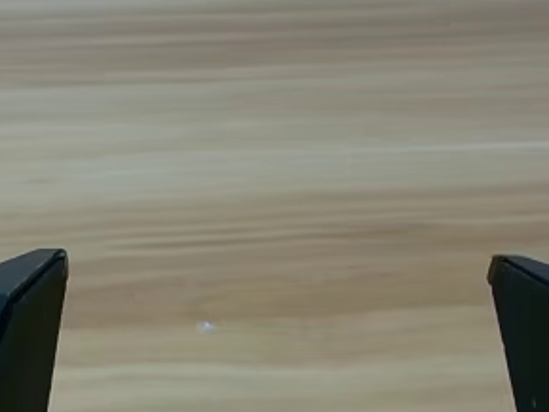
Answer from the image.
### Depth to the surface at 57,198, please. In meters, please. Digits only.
0.280

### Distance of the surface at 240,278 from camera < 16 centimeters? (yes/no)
no

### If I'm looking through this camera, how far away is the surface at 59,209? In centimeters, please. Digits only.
27.5

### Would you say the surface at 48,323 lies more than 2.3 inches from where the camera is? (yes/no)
yes

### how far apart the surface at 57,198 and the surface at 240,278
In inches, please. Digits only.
3.1

